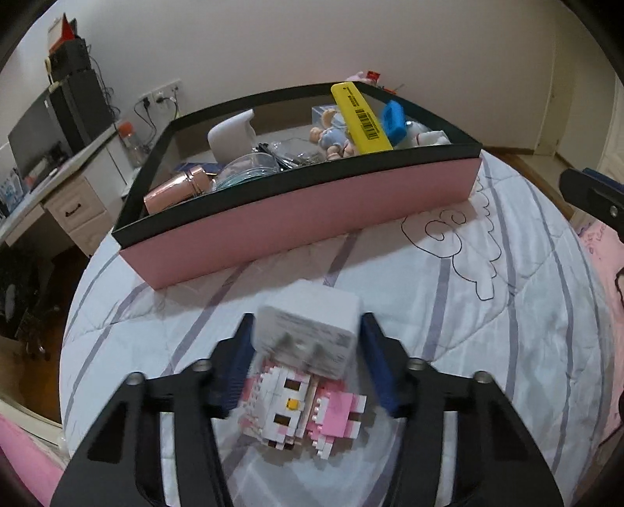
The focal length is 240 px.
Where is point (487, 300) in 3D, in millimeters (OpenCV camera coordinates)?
(117, 29, 121)

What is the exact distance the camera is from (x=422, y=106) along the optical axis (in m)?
1.260

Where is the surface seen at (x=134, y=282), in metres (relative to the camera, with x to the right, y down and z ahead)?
(-0.136, 0.021, 0.156)

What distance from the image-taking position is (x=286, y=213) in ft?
0.461

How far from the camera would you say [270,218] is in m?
0.140

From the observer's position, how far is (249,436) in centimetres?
9.1

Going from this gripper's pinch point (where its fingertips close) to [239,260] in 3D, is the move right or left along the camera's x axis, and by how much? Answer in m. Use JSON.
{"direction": "left", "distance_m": 0.044}

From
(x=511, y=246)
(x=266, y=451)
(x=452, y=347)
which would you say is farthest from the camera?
(x=511, y=246)

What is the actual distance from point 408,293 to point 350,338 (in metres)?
0.068

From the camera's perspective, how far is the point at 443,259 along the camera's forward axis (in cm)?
14.5

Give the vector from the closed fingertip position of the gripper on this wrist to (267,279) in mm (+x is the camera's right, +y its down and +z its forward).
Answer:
(-24, -20, 20)

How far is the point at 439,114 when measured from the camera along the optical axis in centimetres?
132.5

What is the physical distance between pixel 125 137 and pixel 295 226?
125.8 cm

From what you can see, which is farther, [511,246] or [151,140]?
[151,140]

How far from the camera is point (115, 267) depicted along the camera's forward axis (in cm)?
16.7

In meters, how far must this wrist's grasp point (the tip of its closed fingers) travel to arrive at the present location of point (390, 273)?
0.060

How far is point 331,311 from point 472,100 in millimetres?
2137

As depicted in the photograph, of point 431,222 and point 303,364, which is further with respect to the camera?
point 431,222

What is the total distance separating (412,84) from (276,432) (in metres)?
1.717

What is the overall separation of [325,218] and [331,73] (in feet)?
4.291

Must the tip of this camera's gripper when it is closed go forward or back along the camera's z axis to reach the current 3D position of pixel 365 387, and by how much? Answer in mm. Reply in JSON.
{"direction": "back", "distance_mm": 27}

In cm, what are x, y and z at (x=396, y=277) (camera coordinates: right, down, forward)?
(5.6, 1.3, 14.2)

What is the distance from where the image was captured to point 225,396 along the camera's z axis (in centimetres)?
6.7

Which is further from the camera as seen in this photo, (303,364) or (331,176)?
(331,176)

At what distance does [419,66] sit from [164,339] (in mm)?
1743

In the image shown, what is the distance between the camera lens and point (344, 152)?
0.642ft

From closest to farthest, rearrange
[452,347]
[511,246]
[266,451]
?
[266,451] < [452,347] < [511,246]
